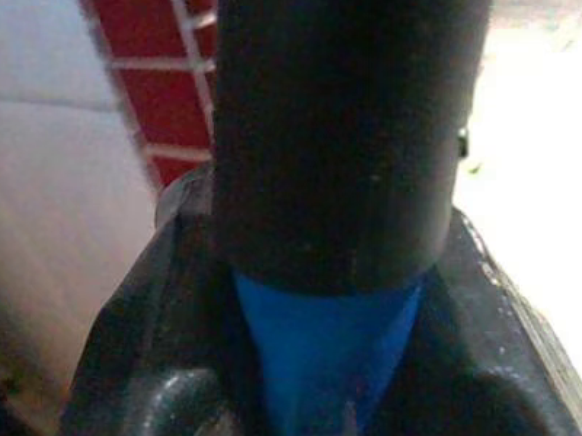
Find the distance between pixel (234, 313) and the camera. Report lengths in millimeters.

63

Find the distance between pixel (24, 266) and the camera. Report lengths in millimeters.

518

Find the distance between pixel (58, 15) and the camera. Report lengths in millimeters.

268

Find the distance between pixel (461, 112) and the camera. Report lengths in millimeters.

60

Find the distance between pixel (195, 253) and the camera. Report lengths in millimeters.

66

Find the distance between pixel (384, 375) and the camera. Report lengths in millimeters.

63

